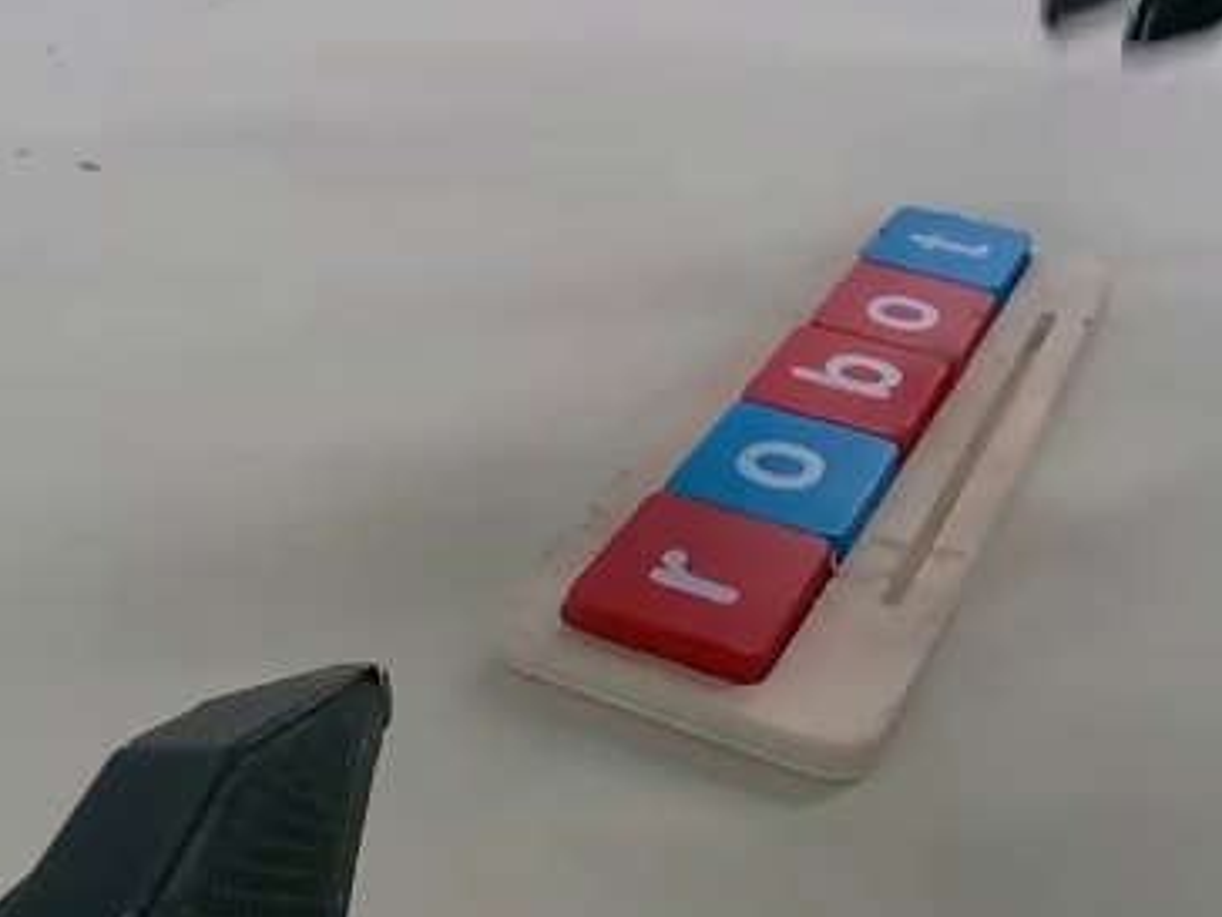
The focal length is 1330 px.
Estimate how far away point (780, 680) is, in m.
0.193
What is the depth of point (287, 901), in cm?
7.9
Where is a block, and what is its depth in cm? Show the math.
Pixel: (703, 589)
Edge pixels: (598, 552), (799, 617)
Apparent size = sqrt((799 - 598)^2 + (617 - 552)^2) = 211 px
Physical size: about 3.3 cm
Depth = focal length * physical size / apparent size = 1330 * 3.3 / 211 = 20.8 cm
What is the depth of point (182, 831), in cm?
6.8
